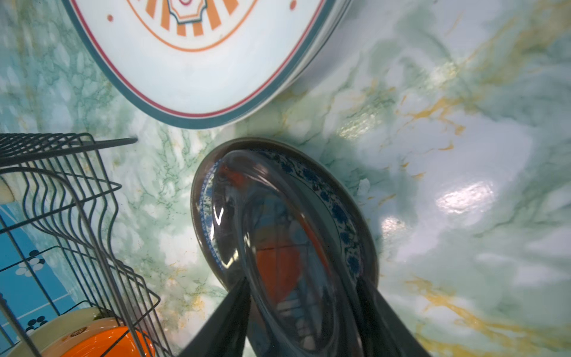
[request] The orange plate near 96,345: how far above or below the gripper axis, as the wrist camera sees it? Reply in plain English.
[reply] Target offset 27 centimetres down.
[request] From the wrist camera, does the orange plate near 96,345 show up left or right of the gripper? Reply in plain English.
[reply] From what I can see, left.
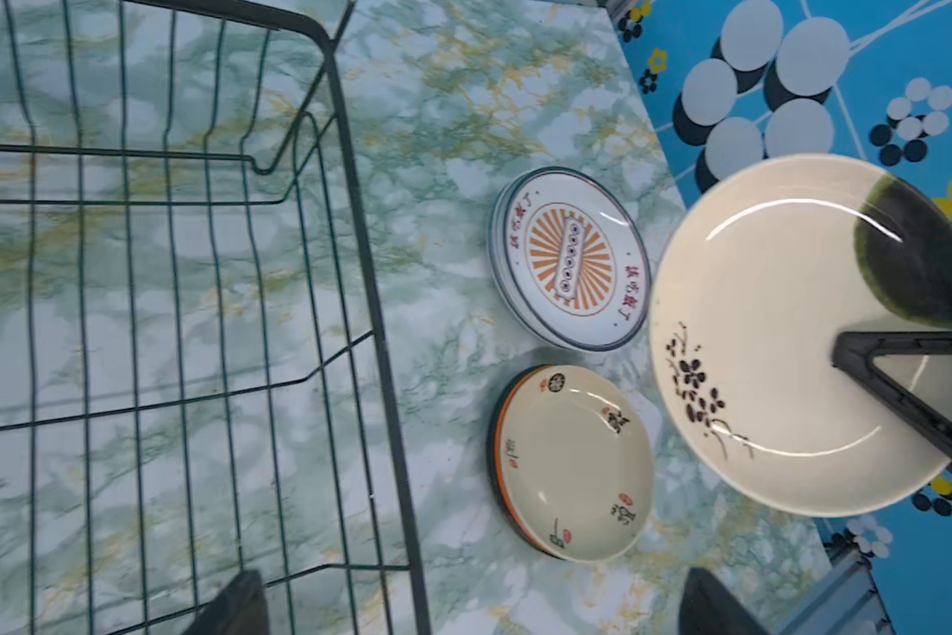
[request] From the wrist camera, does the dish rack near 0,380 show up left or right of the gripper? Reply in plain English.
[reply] From what I can see, left.
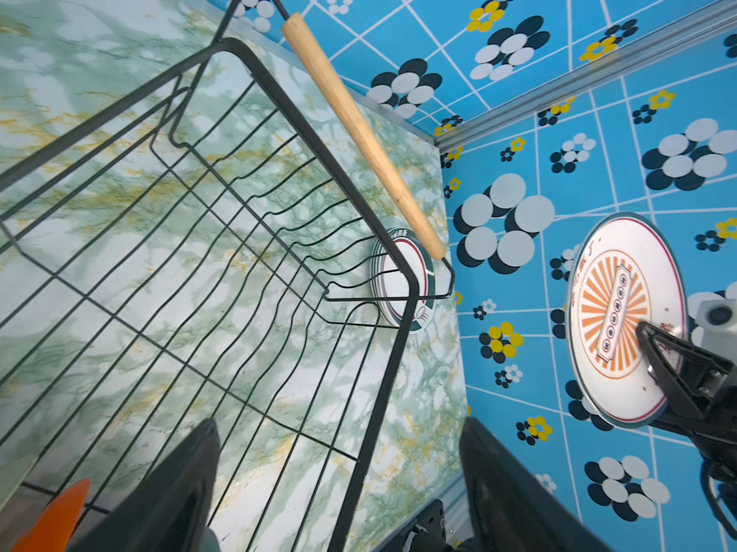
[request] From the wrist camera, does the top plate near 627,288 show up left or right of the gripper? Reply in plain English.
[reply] From what I can see, right.
